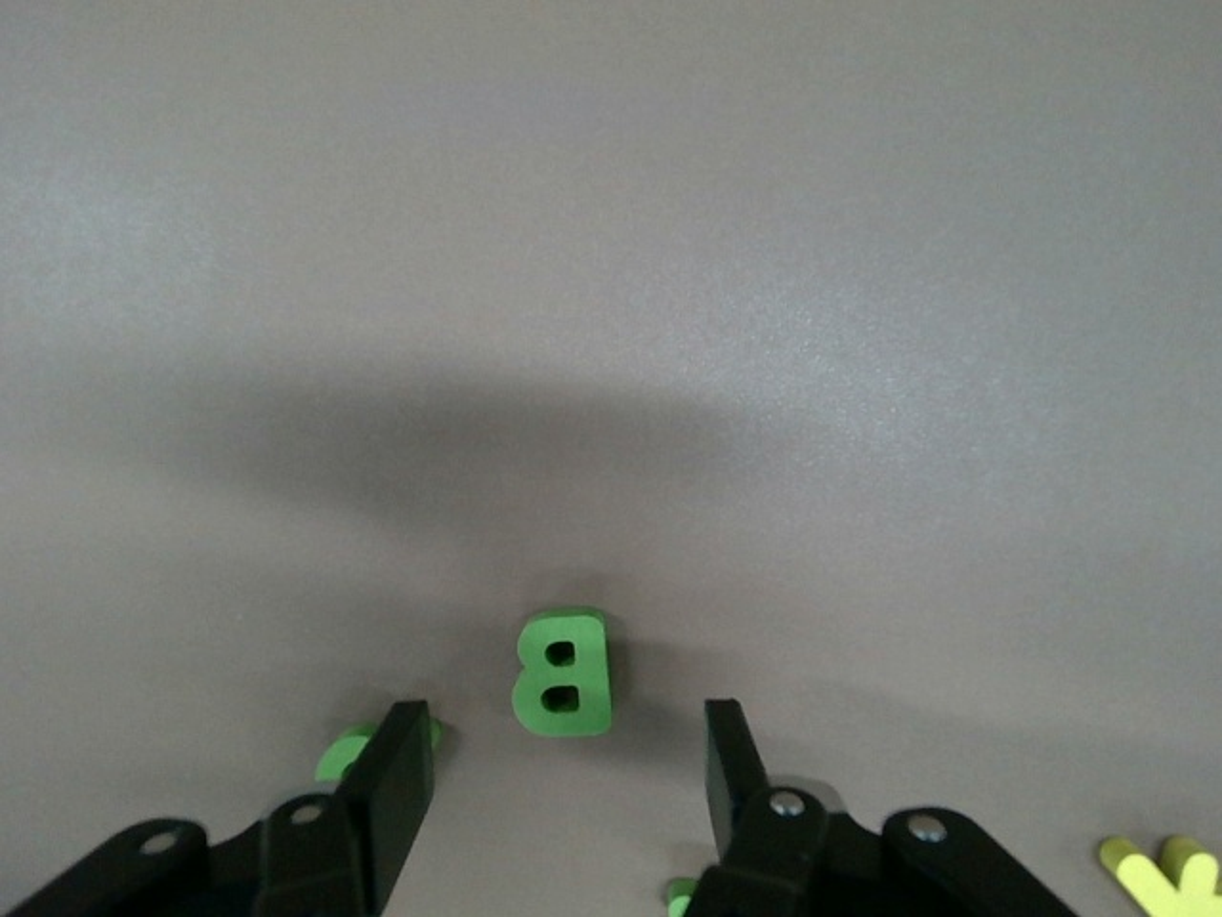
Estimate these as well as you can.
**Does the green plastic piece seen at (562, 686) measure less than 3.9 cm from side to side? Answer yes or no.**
yes

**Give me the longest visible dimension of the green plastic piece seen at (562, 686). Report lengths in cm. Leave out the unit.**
3.2

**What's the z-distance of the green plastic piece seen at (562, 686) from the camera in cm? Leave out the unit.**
19.1

